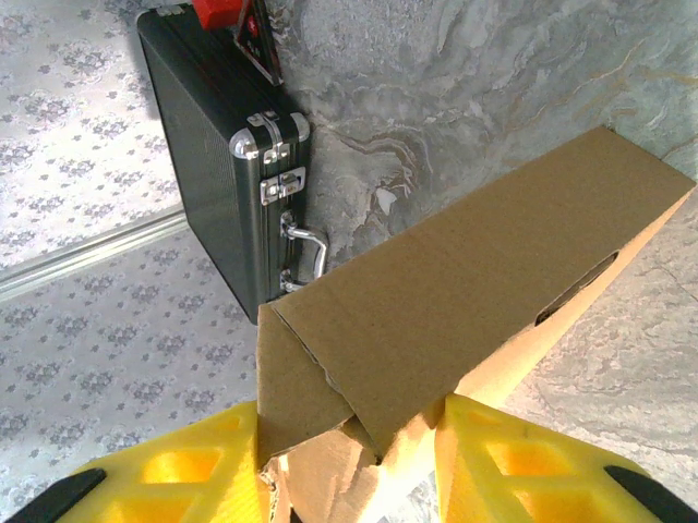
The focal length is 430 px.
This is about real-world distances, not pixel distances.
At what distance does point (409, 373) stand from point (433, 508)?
470mm

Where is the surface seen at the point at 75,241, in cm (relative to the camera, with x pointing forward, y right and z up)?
(78.8, -51.3, 3.9)

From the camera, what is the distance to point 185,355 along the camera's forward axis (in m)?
0.77

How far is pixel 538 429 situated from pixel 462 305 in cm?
3.2

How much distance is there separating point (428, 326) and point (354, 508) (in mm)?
54

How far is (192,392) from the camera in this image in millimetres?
736

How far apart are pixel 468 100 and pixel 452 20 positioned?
3.5cm

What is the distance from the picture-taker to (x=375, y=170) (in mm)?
288

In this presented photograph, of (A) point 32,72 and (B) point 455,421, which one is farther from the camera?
(A) point 32,72

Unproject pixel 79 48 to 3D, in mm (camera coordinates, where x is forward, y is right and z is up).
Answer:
(524, -338, 266)

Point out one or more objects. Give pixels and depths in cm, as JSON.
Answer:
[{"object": "carton", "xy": [469, 272], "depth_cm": 10.4}]

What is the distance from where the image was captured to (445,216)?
0.12 metres

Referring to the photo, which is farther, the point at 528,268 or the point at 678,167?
the point at 678,167

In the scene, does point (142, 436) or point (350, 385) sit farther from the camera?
point (142, 436)

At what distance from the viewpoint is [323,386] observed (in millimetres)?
85

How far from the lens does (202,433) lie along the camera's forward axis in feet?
0.25

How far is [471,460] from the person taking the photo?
0.07 m

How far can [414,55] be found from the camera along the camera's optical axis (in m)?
0.21
